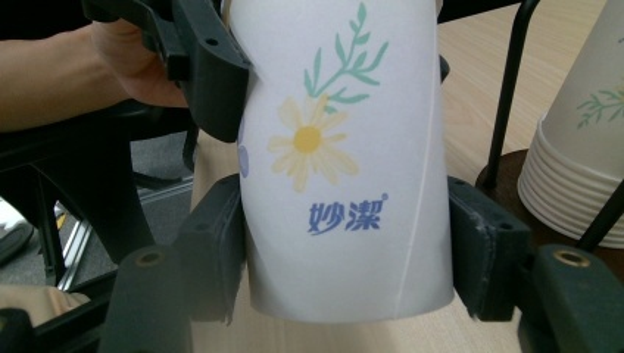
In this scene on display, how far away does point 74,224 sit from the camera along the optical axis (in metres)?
1.325

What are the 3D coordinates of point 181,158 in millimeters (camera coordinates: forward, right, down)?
(1565, -633, -94)

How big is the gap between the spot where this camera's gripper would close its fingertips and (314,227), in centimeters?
5.0

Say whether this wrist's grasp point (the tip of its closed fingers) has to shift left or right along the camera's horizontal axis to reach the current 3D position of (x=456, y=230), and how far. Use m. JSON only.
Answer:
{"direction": "right", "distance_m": 0.026}

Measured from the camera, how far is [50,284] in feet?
3.580

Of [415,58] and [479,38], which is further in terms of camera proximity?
[479,38]

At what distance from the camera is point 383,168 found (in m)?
0.061

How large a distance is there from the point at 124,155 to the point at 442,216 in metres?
0.396

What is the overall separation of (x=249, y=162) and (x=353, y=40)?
3.3cm

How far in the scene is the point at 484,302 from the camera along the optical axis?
68 mm

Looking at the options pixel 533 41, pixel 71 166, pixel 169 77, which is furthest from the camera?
pixel 533 41

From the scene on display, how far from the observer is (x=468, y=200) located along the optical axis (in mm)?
76

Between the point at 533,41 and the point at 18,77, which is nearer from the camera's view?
the point at 18,77

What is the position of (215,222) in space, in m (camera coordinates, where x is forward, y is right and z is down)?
(0.064, -0.019, 0.009)

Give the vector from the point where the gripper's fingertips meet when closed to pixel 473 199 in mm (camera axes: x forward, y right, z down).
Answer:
(-35, 30, -3)

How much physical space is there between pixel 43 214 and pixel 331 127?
55.19 inches

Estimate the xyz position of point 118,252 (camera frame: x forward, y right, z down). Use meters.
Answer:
(0.467, -0.283, 0.111)

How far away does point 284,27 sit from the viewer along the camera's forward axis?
61 millimetres

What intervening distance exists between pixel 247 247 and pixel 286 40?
4.7cm

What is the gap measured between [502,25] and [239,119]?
18.85 inches

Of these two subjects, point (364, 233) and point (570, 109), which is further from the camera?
point (570, 109)

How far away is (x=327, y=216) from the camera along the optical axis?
0.063m

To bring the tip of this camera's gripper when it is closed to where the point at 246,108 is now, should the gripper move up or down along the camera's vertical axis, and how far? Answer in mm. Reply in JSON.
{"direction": "up", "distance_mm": 23}

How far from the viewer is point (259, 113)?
0.215 ft

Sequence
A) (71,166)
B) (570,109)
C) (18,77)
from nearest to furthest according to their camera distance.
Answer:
(570,109) < (18,77) < (71,166)

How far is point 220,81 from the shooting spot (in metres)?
0.065
